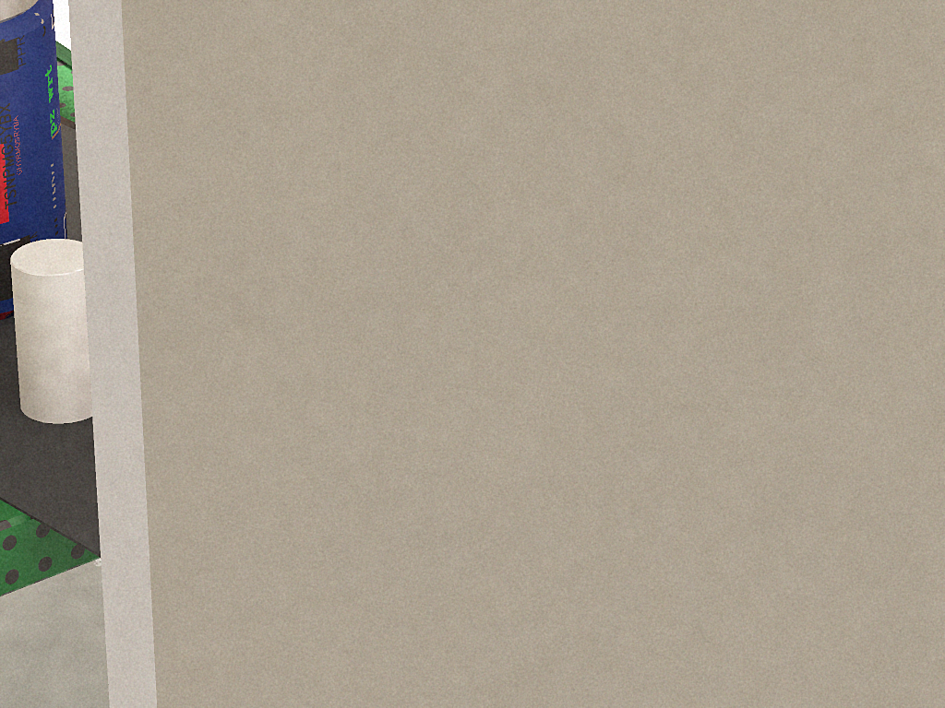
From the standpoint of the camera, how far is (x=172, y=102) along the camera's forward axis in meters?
0.699

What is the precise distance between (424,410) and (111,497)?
0.079 metres

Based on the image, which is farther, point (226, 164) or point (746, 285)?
point (746, 285)

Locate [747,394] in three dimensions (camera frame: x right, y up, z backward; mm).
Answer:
(69, -10, -852)

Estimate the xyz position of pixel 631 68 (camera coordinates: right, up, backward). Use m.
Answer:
(0.037, 0.066, -0.783)

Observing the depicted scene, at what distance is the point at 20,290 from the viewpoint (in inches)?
47.25

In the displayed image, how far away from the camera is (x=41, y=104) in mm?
1268

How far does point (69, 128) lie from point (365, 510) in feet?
2.262

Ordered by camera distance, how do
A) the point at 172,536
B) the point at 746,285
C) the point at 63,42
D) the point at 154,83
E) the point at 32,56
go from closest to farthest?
the point at 154,83
the point at 172,536
the point at 746,285
the point at 32,56
the point at 63,42

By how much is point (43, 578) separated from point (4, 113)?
185 mm

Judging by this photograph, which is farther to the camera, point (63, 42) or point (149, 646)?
point (63, 42)

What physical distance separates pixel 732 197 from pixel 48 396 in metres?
0.452

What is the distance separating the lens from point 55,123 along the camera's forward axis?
1284mm

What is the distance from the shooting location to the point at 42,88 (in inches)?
49.87

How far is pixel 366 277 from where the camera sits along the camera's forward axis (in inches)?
29.63

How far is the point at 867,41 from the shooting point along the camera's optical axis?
32.80 inches

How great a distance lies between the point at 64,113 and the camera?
1477 mm
